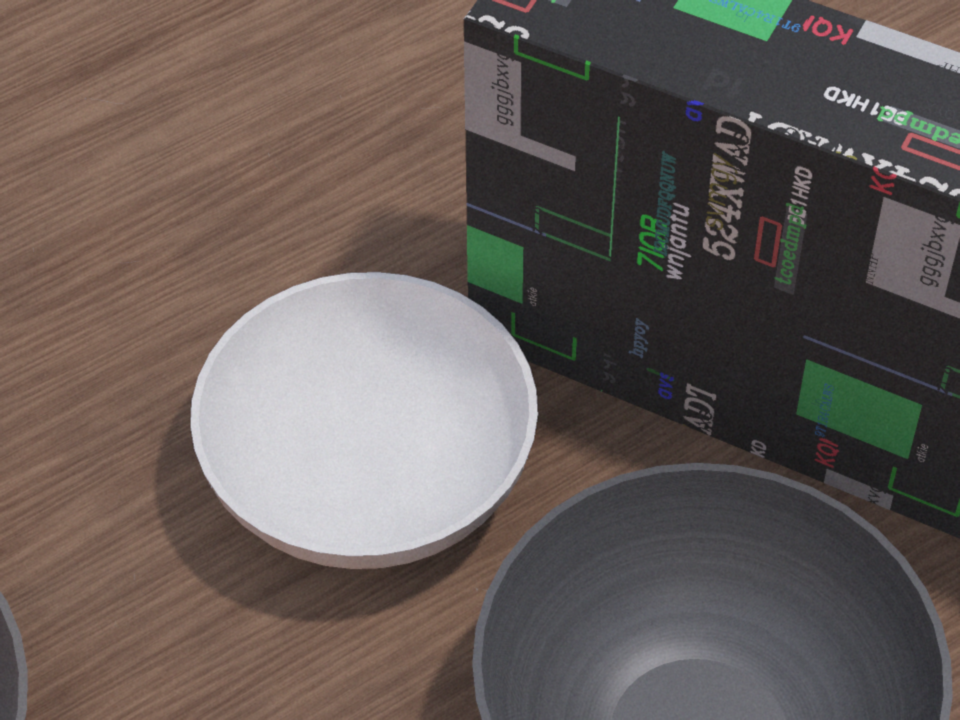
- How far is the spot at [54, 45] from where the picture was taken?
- The spot at [54, 45] sits about 103.4 cm away.
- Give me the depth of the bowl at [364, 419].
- Looks like 90.6 cm.
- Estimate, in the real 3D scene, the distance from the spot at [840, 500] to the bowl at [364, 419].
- Estimated: 18.9 cm.
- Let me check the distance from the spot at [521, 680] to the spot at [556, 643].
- They're about 2.4 cm apart.
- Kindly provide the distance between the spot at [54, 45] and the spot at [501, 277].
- That's roughly 27.0 cm.
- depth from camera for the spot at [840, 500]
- Close to 88.7 cm.
